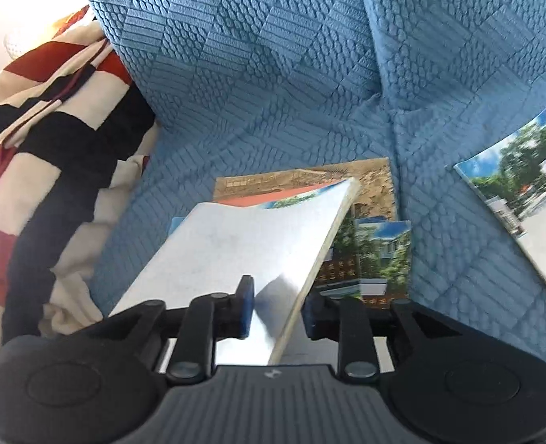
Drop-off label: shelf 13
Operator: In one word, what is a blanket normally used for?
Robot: Warmth
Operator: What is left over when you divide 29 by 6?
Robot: A remainder of 5
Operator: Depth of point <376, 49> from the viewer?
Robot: Its depth is about 25.2 centimeters.
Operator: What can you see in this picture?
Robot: Your black gripper is at a curved white sheet, with some printed pictures lying on a textured blue fabric and a striped fabric off to the left.
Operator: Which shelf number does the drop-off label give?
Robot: The label gives shelf 13.
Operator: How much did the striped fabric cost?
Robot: I can't tell the price of the striped fabric from a photo.
